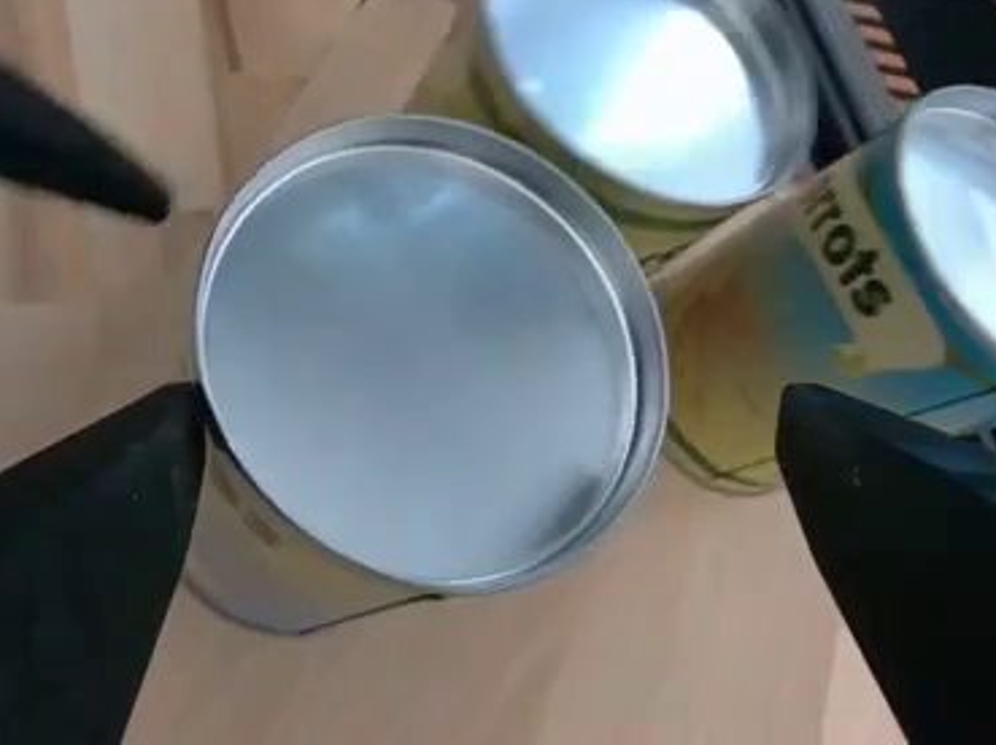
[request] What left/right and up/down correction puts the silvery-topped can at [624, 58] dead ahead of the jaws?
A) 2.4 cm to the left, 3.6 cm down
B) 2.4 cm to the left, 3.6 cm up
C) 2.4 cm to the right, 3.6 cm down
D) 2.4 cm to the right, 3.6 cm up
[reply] D
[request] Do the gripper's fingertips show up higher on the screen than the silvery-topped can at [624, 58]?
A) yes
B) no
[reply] B
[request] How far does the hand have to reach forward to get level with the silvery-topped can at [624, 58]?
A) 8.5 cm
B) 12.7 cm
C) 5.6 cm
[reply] C
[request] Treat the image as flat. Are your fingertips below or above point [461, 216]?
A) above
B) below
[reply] B
